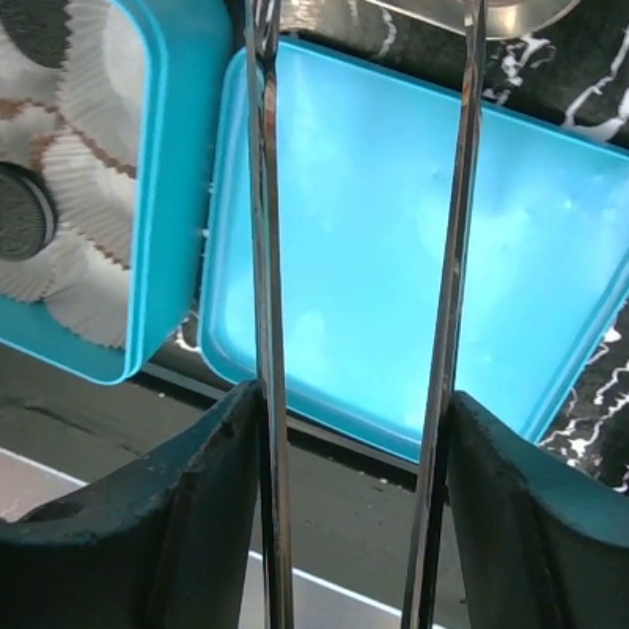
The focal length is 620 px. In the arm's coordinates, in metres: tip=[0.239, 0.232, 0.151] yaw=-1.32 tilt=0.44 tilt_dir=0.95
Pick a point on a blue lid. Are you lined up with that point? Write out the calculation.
Blue lid: pixel (571, 213)
Going straight down, the gripper lands at: (451, 203)
Error right in the picture ~ 0.050 m
Error up in the picture ~ 0.001 m
Picture right, in the arm's axes = (cos(yaw), sin(yaw)) = (cos(-1.32), sin(-1.32)) = (0.248, -0.969)
Picture up, in the arm's axes = (-sin(yaw), cos(yaw)) = (0.969, 0.248)
Move = error right * picture right + error up * picture up = 0.050 * (0.248, -0.969) + 0.001 * (0.969, 0.248) = (0.013, -0.048) m
New position = tip + move = (0.239, 0.232) + (0.013, -0.048) = (0.252, 0.184) m
Length of the move = sqrt(0.013**2 + (-0.048)**2) = 0.050 m
Lined up (within 0.02 m)? 0.050 >= 0.02, so no
